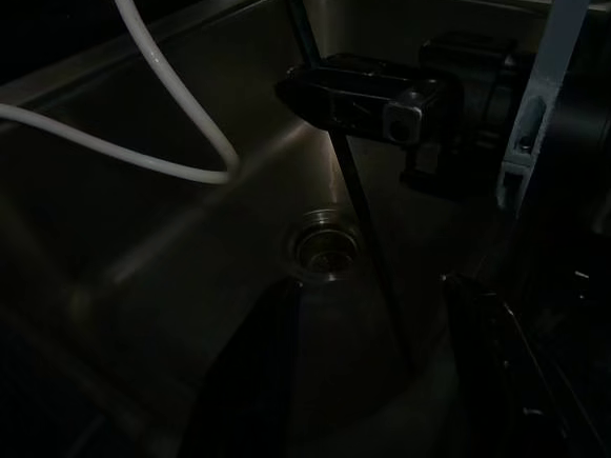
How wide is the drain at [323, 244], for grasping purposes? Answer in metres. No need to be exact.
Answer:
0.08m
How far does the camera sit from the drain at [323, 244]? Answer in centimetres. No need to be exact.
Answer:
47cm
